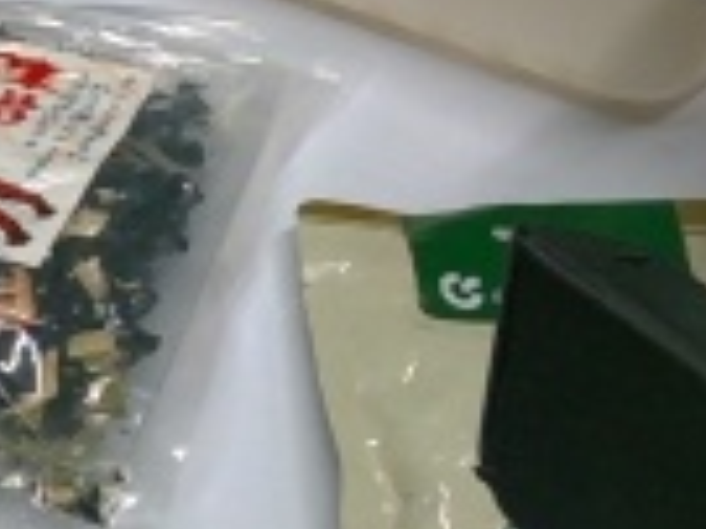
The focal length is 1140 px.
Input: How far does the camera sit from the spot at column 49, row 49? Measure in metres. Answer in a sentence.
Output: It's 0.366 meters away.
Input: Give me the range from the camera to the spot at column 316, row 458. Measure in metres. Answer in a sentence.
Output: It's about 0.255 meters away.
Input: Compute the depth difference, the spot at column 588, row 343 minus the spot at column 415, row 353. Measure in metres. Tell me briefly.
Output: Approximately -0.189 meters.
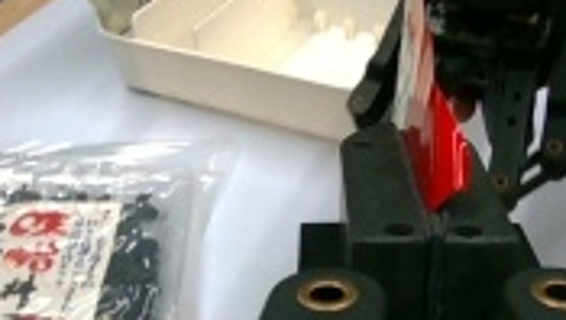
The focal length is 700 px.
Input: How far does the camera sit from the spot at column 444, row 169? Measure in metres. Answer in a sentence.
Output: It's 0.098 meters away.
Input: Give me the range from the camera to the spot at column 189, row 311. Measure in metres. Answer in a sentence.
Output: It's about 0.366 meters away.
